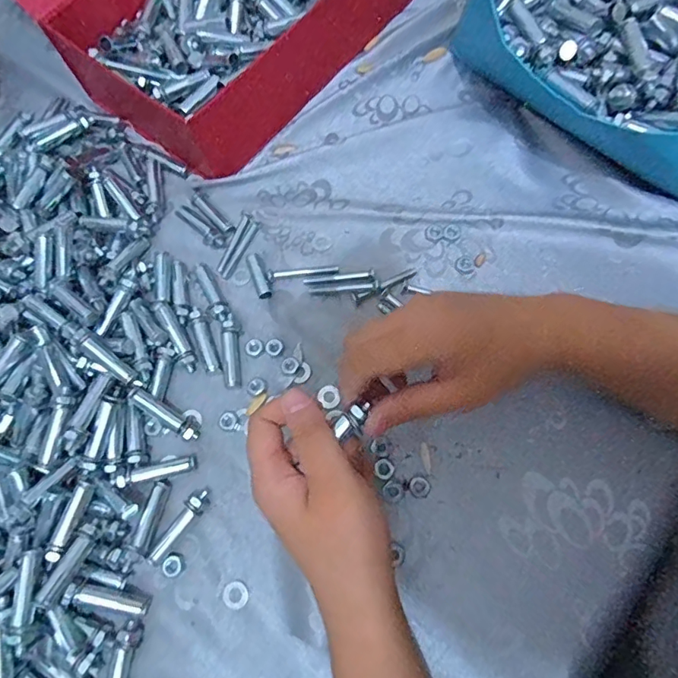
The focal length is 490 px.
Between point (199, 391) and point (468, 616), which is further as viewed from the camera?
point (199, 391)

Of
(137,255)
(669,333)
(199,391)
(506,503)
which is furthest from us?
(137,255)

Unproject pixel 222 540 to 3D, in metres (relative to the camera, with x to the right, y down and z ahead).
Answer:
(-0.078, 0.135, 0.328)

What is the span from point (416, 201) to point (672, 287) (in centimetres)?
20.4

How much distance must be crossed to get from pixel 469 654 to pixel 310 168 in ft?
1.220

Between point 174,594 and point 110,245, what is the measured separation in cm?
27.0

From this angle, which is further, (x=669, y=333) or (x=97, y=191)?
(x=97, y=191)

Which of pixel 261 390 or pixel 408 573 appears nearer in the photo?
pixel 408 573

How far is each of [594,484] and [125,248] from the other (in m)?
0.385

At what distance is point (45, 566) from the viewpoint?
1.008ft

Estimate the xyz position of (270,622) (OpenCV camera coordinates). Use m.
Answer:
(-0.043, 0.180, 0.311)

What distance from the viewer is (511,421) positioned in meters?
0.340

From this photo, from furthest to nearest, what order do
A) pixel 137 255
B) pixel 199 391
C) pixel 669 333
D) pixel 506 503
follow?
pixel 137 255
pixel 199 391
pixel 506 503
pixel 669 333

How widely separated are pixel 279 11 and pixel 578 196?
0.290m

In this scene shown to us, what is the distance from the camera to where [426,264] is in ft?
1.260

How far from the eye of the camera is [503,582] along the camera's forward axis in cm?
30.9

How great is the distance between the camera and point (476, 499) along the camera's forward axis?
1.072 ft

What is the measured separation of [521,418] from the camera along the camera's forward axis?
0.341m

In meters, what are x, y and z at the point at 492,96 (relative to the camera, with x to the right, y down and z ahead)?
(0.135, -0.212, 0.431)

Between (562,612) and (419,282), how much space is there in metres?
0.237

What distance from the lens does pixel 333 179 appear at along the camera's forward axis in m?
0.415

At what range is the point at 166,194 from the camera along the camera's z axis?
422mm

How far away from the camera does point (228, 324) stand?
0.366 m
